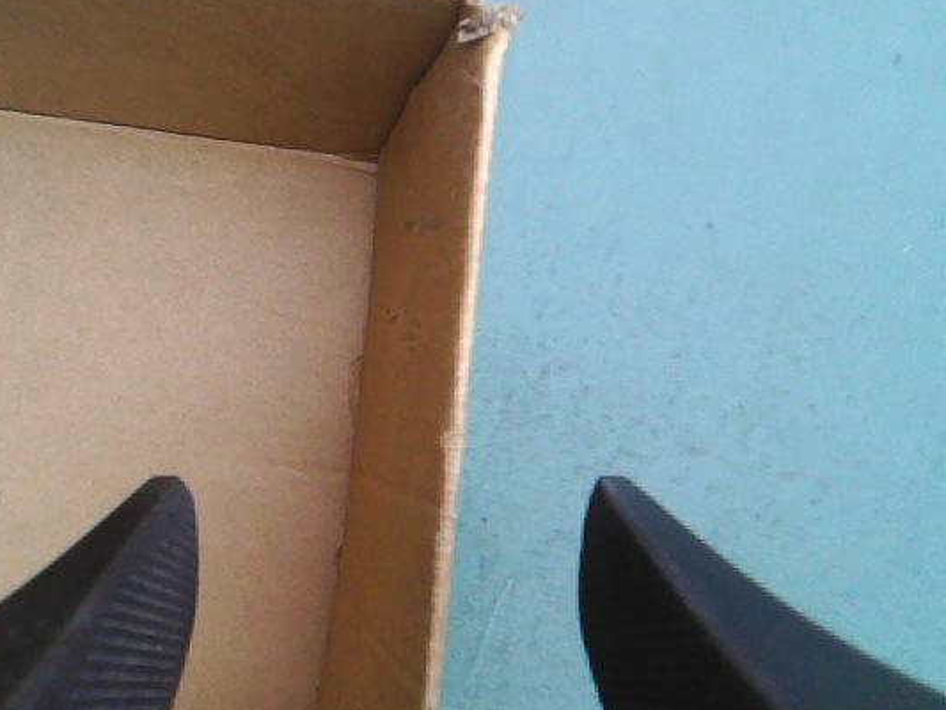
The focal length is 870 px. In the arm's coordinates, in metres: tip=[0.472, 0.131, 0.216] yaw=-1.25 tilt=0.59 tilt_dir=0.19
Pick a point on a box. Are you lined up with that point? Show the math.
Box: at (148, 185)
Spot straight below the gripper: (341, 520)
Offset right in the picture ~ -0.059 m
Offset up in the picture ~ 0.095 m
Picture right, in the arm's axes = (cos(yaw), sin(yaw)) = (cos(-1.25), sin(-1.25)) = (0.315, -0.949)
Picture up, in the arm's axes = (-sin(yaw), cos(yaw)) = (0.949, 0.315)
Move = offset right * picture right + offset up * picture up = -0.059 * (0.315, -0.949) + 0.095 * (0.949, 0.315) = (0.072, 0.086) m
Target = tip + move = (0.472, 0.131) + (0.072, 0.086) = (0.544, 0.217) m
Distance to move = sqrt(0.072**2 + 0.086**2) = 0.112 m
Lined up (within 0.02 m)? 0.112 >= 0.02, so no
